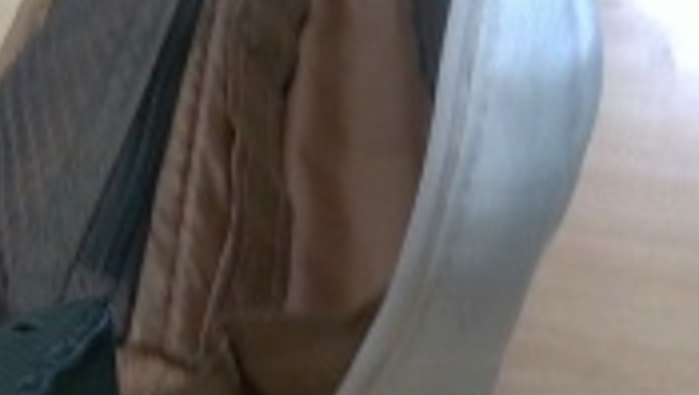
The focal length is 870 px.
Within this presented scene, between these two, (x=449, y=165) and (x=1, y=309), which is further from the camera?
(x=1, y=309)

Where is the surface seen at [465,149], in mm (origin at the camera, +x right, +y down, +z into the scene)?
(14, -6, 109)

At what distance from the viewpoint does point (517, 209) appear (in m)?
0.111

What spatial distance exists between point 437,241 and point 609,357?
0.316ft

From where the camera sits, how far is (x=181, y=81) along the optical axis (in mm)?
190

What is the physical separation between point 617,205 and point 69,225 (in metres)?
0.134

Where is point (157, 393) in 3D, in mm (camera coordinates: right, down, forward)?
(-32, 33, 144)

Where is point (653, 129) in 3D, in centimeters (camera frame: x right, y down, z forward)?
(8.4, -1.8, 24.1)

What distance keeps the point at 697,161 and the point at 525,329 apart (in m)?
0.072

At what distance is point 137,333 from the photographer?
15.1cm

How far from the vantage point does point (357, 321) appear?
0.406 feet

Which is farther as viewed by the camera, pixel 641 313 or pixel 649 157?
pixel 649 157

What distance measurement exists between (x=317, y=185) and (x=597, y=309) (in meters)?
0.076

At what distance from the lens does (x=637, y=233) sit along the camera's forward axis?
215 mm

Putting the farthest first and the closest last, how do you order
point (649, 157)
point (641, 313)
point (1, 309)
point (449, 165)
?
point (649, 157) > point (641, 313) > point (1, 309) > point (449, 165)

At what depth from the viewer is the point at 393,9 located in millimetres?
263

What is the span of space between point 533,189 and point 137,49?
10.9 centimetres

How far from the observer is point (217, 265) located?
171 millimetres

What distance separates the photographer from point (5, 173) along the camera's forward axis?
0.176 metres

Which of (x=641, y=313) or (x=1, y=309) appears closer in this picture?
(x=1, y=309)

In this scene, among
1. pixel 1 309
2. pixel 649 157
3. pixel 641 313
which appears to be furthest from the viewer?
pixel 649 157

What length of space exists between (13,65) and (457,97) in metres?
0.125

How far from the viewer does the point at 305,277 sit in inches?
8.10
